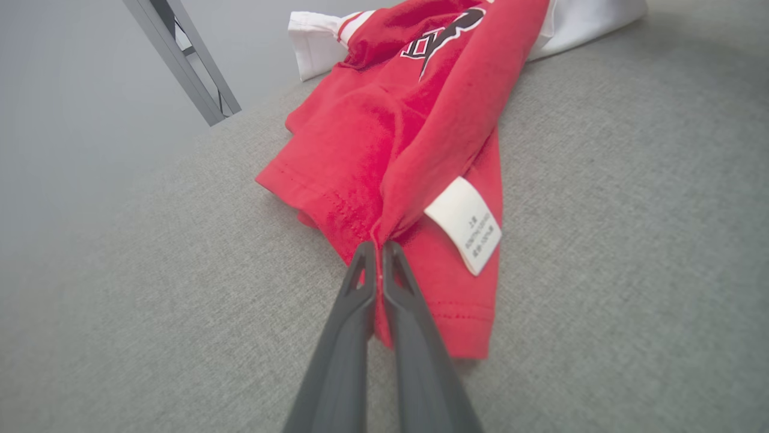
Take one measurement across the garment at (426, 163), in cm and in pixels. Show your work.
Actual size ≈ 11.7 cm
Opposite edges: (292, 136), (501, 178)
Size in the image = √((501 - 292)² + (178 - 136)²) = 213 px
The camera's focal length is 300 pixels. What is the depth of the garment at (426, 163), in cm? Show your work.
Distance = focal length × actual size / size in the image = 300 × 11.7 / 213 = 16.5 cm
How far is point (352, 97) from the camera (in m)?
0.172
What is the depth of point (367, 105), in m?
0.166
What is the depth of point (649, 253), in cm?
12.1
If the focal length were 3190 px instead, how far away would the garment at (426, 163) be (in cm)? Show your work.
Distance = focal length × actual size / size in the image = 3190 × 11.7 / 213 = 175.2 cm
